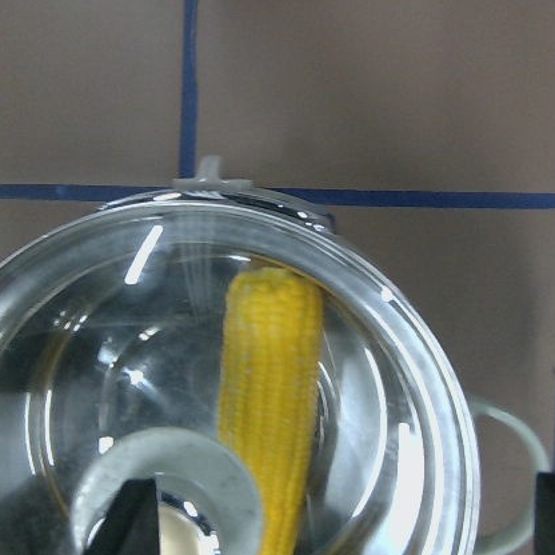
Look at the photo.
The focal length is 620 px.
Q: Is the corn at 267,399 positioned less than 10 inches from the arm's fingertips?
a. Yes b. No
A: a
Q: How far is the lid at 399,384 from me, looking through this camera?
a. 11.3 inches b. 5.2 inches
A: a
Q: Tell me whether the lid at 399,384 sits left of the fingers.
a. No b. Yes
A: a
